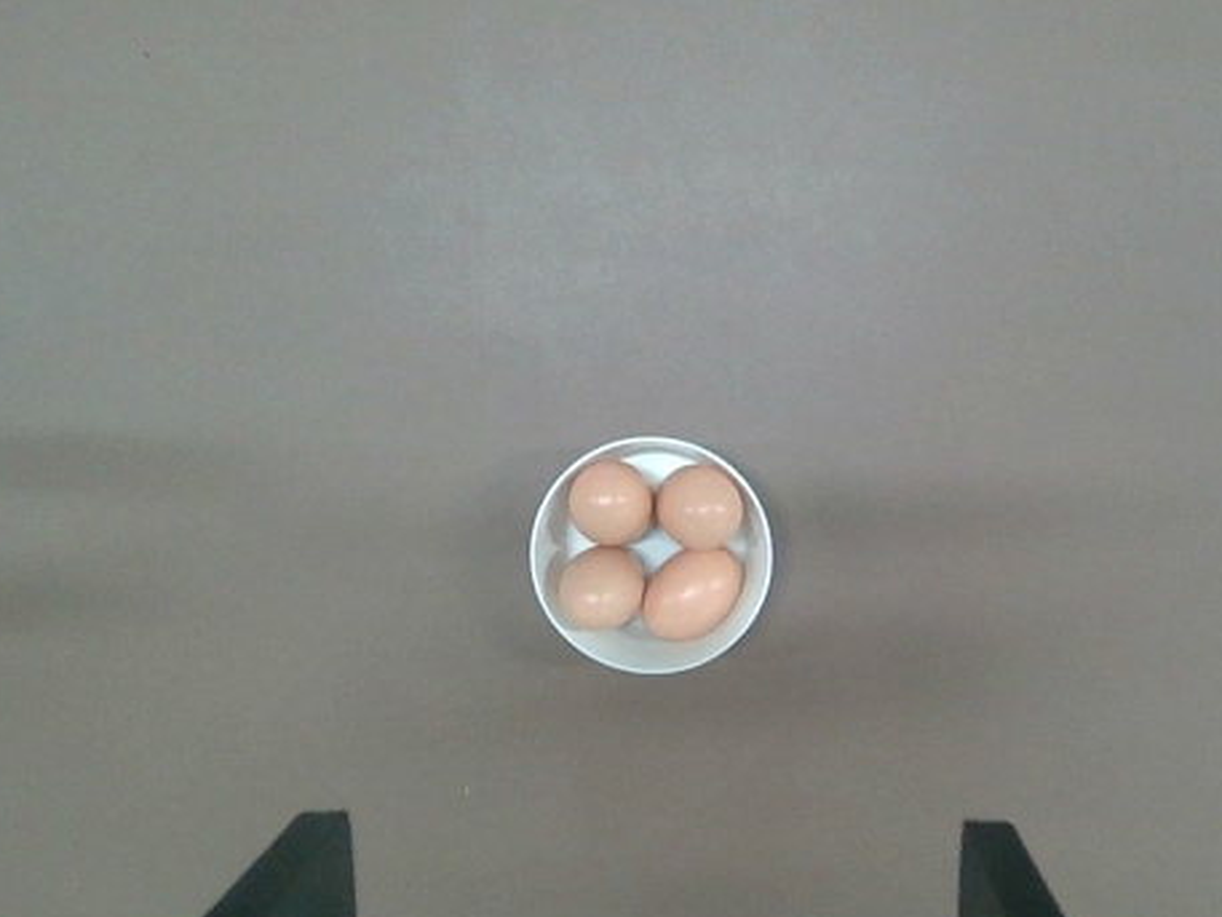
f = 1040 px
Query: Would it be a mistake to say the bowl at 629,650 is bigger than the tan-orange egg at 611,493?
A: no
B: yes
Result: A
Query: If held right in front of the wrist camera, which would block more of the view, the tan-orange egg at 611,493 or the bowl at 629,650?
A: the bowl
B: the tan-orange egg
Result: A
